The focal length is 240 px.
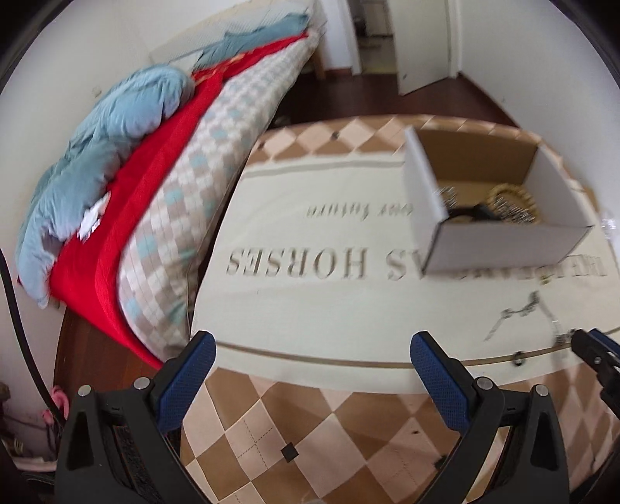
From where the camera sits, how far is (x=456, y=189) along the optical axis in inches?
8.91

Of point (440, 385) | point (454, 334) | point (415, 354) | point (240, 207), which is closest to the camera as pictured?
point (440, 385)

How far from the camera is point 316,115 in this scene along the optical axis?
1230mm

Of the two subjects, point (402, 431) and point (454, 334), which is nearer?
point (402, 431)

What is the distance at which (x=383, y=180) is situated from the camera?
256 millimetres

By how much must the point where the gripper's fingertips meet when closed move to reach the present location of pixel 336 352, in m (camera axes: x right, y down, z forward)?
(0.020, 0.036, 0.049)

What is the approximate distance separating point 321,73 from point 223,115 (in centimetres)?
168.8

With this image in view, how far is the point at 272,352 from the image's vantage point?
190 millimetres

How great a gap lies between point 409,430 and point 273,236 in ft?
0.733

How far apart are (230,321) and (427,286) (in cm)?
18.2

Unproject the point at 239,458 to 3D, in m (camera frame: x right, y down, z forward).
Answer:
(-0.062, 0.167, 0.147)

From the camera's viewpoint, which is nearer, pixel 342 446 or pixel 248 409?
pixel 342 446

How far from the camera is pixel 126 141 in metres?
0.436

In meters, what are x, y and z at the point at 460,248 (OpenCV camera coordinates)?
(0.113, -0.011, 0.155)

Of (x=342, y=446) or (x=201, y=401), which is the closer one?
(x=342, y=446)

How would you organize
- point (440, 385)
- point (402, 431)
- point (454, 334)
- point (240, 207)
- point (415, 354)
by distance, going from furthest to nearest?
1. point (240, 207)
2. point (454, 334)
3. point (402, 431)
4. point (415, 354)
5. point (440, 385)

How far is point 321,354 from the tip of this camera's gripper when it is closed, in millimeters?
64

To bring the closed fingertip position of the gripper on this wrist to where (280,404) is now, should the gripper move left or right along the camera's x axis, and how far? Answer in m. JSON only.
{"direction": "left", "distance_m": 0.025}

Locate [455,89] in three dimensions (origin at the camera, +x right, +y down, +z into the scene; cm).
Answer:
(109.0, -132.2, 119.3)

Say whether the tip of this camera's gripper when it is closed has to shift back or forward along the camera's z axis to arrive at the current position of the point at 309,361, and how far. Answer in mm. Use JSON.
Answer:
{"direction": "forward", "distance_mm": 50}

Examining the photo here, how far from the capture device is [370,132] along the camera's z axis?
308 millimetres

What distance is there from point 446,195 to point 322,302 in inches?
7.00

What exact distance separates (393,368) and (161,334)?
0.287 meters

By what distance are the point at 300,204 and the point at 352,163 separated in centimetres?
9.0

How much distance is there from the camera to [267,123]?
518 mm

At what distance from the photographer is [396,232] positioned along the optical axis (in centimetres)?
22.0

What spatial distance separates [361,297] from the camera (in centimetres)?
19.7
